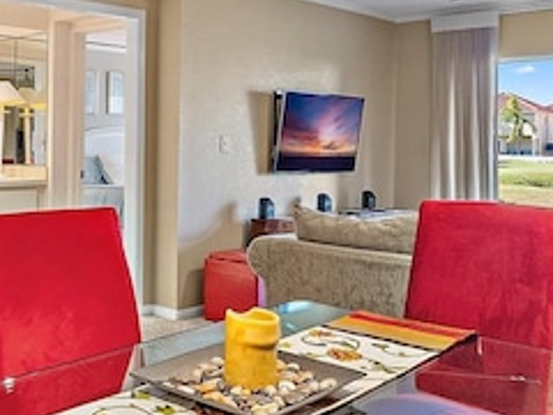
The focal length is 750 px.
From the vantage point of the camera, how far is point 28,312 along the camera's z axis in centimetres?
214

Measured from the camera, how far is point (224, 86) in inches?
221

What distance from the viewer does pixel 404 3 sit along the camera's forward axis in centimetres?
686

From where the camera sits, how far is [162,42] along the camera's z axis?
530 centimetres

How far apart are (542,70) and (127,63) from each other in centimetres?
390

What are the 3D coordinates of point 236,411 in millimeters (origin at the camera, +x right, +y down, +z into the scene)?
(-93, 424, 1637)

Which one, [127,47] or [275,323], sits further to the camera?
[127,47]

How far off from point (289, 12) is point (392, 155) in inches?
87.6

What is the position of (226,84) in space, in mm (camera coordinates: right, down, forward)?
(-388, -946, 5636)

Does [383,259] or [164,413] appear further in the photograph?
[383,259]

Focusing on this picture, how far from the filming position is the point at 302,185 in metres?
6.55

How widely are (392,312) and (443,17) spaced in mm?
4250

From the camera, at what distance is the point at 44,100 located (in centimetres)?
676

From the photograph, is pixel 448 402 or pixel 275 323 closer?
pixel 275 323

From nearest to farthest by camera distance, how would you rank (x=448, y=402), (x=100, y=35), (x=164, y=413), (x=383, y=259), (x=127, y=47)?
(x=164, y=413) < (x=448, y=402) < (x=383, y=259) < (x=127, y=47) < (x=100, y=35)

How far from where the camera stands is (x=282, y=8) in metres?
6.12

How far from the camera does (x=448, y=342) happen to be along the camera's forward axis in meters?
2.40

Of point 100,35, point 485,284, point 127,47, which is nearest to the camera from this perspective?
point 485,284

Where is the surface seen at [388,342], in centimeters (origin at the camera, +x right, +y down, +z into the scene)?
(32, 39, 232)

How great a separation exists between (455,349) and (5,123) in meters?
5.54

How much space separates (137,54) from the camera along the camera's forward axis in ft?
17.1

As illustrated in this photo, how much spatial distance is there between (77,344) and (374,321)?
961mm

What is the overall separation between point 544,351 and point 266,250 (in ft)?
7.03
